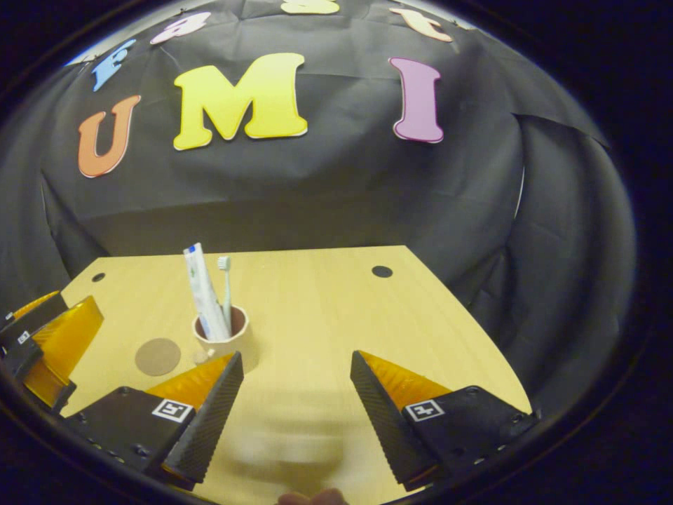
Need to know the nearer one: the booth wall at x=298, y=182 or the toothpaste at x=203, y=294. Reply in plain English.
The toothpaste.
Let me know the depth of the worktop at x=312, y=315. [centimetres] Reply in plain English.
Somewhere near 40.4 cm.
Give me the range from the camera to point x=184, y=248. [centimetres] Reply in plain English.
It's 55.3 cm away.
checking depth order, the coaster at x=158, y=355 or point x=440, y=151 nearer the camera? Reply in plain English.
The coaster at x=158, y=355 is closer to the camera.
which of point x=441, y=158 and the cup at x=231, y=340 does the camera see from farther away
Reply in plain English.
I'd go with point x=441, y=158.
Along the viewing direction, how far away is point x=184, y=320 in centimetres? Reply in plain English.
Point x=184, y=320 sits about 33.6 cm away.
